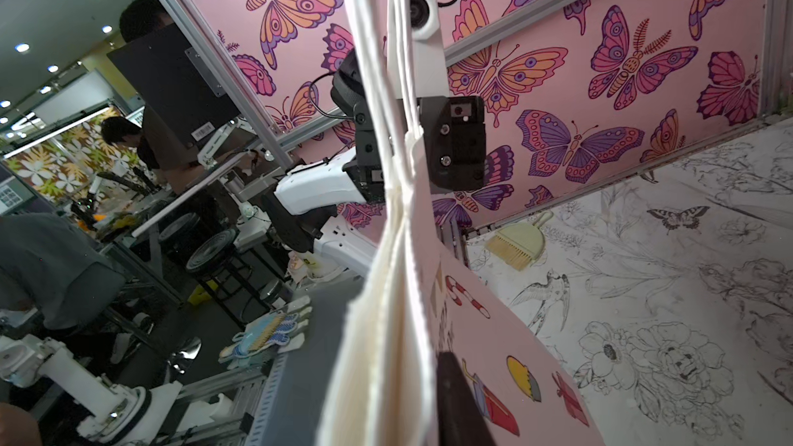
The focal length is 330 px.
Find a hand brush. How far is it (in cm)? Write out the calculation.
Position in the image: (515, 245)
Edges: (503, 260), (549, 211)
Size in pixels = √((549 - 503)² + (260 - 211)²) = 67 px
Real size ≈ 15.3 cm
Depth = focal length · real size / size in pixels = 330 · 15.3 / 67 = 75.4 cm
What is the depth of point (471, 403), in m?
0.074
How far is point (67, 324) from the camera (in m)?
1.928
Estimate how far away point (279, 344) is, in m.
0.805
